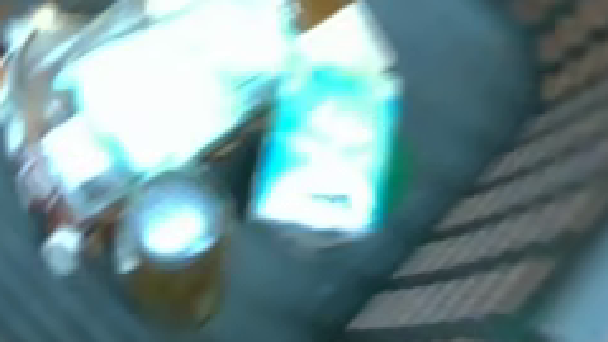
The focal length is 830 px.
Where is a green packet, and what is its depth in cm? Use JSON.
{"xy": [323, 176], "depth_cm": 35.8}
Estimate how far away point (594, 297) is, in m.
0.21
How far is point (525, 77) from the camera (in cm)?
49.4
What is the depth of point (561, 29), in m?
0.47
